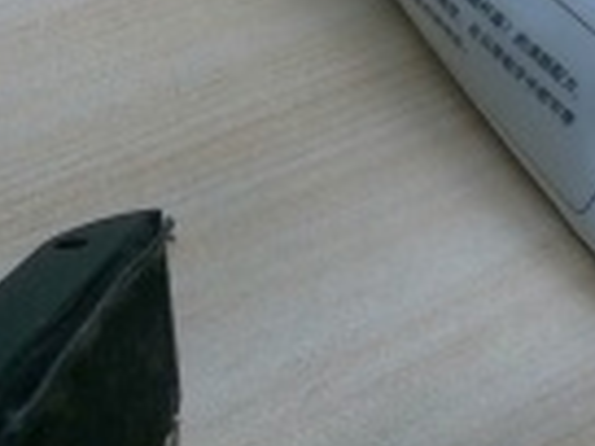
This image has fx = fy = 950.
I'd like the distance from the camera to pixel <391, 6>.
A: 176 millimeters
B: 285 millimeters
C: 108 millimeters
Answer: A
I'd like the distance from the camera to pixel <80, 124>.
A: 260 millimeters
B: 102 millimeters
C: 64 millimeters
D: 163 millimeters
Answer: D
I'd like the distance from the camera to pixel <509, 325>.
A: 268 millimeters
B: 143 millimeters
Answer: B
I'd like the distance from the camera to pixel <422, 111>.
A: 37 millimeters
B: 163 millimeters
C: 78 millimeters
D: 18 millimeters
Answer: B
